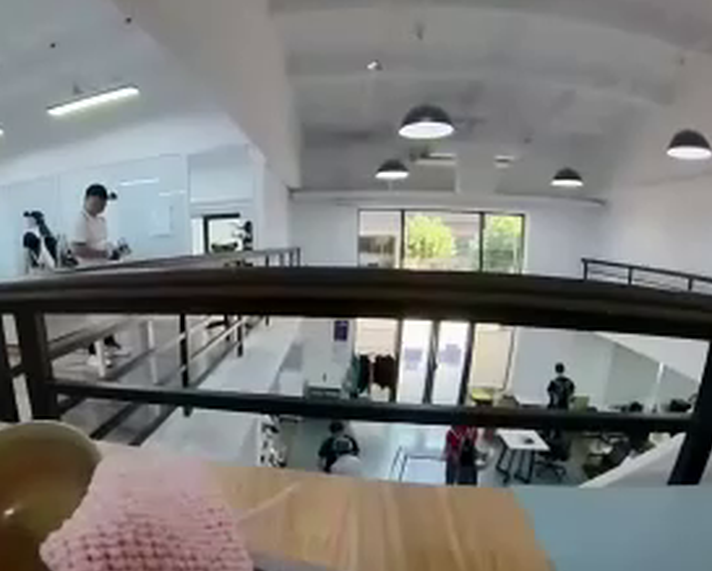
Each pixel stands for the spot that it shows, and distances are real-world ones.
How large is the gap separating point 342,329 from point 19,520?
26.389 ft

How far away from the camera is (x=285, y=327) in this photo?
5158mm

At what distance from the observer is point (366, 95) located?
20.293ft

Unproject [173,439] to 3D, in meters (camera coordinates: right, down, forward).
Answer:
(-0.846, 0.745, 1.668)

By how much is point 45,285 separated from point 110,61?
5320 mm

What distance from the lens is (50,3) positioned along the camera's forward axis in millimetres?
2877

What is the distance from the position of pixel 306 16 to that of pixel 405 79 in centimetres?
198.7

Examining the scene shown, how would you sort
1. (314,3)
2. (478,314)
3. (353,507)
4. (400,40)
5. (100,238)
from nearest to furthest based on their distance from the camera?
(353,507) → (478,314) → (100,238) → (314,3) → (400,40)

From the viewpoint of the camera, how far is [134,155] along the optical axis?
5.041 m

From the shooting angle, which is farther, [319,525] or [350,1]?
[350,1]

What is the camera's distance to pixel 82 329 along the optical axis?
3.883 ft

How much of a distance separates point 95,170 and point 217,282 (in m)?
5.775

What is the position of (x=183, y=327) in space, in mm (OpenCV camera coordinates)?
(-881, 206, 1923)

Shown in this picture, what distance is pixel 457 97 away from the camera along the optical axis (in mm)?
6342

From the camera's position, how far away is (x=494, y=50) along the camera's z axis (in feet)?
16.548

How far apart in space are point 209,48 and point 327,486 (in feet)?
8.693

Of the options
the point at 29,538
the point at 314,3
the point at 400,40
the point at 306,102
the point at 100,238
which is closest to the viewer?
the point at 29,538

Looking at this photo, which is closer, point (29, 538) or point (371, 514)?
point (29, 538)

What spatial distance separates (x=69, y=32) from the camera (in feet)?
11.322

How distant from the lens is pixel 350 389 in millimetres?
8246

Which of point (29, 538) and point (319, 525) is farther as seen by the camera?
point (319, 525)

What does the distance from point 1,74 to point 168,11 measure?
4.472 metres

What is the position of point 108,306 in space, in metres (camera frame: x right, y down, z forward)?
(-0.444, 0.027, 0.626)
